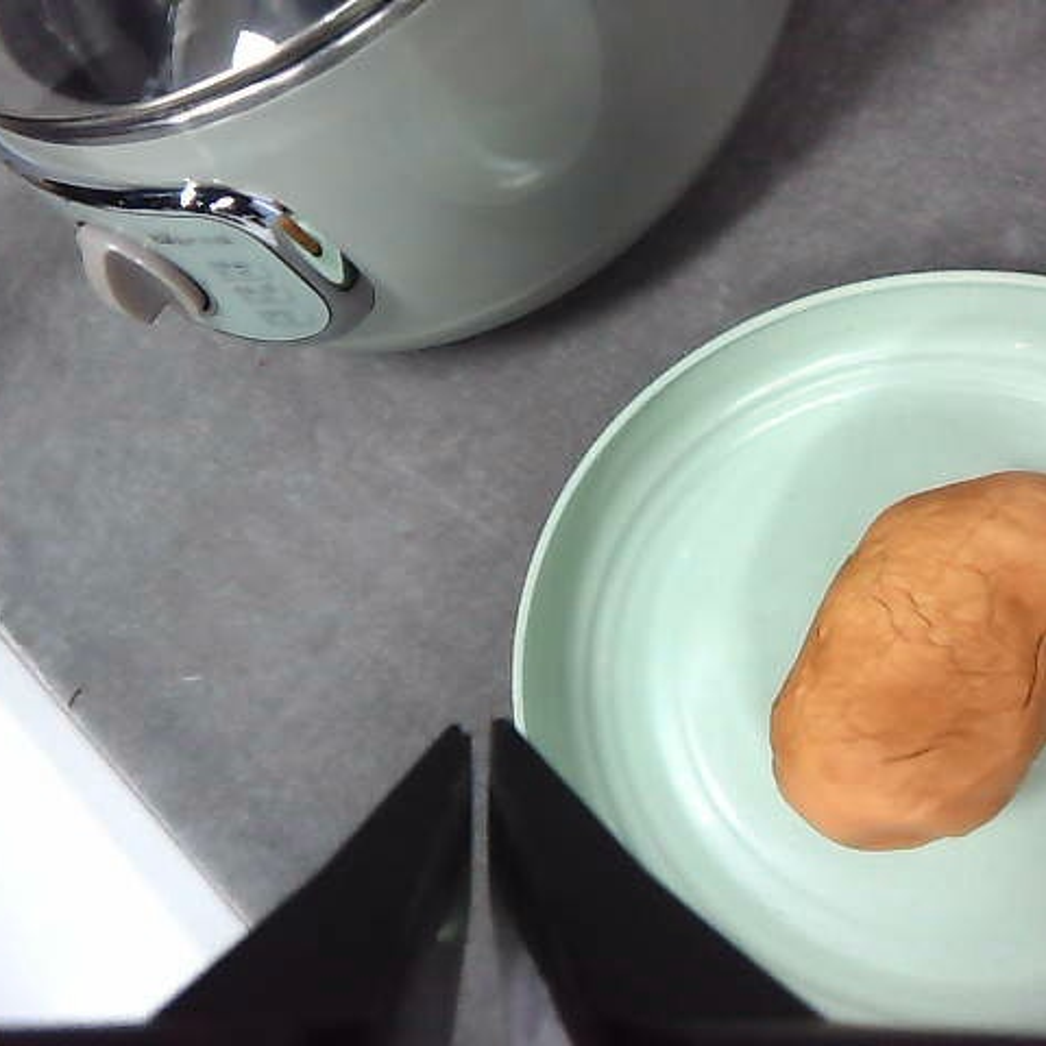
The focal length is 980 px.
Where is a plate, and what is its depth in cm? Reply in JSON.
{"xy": [707, 521], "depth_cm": 28.0}
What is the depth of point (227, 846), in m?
0.319
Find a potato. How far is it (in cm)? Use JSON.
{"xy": [953, 637], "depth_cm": 19.8}
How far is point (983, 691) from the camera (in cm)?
19.5
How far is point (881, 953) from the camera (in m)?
0.234
